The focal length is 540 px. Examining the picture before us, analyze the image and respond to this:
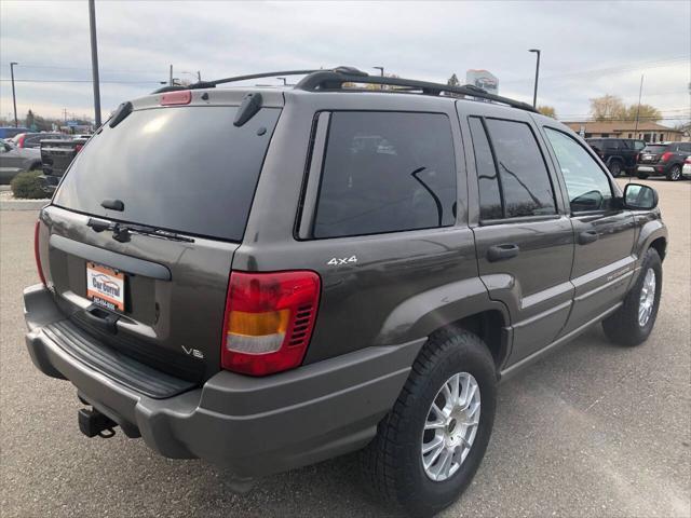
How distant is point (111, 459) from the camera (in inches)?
112

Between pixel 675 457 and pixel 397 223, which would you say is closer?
pixel 397 223

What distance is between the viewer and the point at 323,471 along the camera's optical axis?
110 inches

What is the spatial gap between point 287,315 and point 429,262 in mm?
714

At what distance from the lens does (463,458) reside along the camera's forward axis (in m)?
2.62

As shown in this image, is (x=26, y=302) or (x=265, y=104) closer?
(x=265, y=104)

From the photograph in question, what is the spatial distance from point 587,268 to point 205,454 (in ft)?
8.88

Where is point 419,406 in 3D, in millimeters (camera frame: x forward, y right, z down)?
(2258, 307, 611)

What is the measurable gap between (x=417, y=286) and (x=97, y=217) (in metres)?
1.41

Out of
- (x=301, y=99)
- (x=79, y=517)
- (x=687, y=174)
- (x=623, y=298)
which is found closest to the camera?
(x=301, y=99)

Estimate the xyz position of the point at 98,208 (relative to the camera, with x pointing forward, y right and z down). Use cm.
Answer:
(239, -108, -22)

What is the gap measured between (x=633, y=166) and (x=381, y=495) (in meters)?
27.8

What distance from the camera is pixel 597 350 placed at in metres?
4.55

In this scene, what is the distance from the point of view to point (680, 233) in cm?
1027

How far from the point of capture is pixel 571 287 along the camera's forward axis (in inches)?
131

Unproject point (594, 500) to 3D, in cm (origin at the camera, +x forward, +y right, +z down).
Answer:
(262, 120, 116)

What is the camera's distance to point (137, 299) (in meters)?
2.11

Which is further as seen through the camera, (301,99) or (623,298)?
(623,298)

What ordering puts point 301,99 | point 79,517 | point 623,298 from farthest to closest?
point 623,298
point 79,517
point 301,99

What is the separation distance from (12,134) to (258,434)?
38.1 meters

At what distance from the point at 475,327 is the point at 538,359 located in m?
0.74

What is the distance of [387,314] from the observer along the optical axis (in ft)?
6.84

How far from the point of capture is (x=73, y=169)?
9.13 ft
